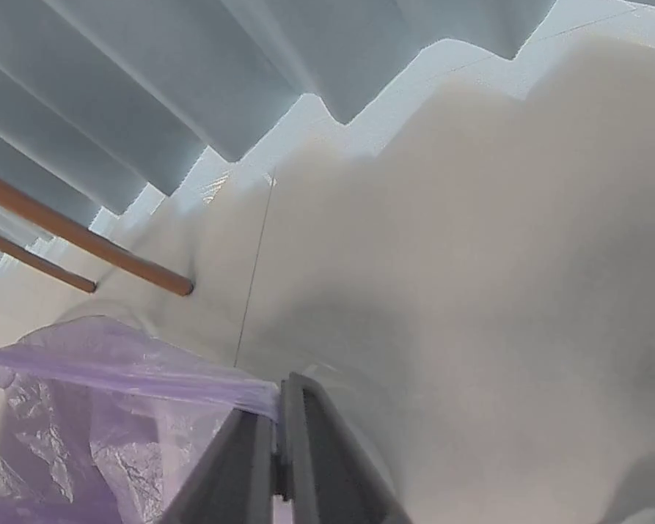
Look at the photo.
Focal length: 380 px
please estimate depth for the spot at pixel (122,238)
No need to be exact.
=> About 75 cm from the camera.
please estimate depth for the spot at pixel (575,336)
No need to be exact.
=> About 27 cm from the camera.
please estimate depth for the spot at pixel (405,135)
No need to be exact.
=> About 43 cm from the camera.
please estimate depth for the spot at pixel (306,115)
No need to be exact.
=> About 55 cm from the camera.
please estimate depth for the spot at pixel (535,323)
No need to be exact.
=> About 29 cm from the camera.
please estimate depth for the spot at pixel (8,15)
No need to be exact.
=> About 34 cm from the camera.
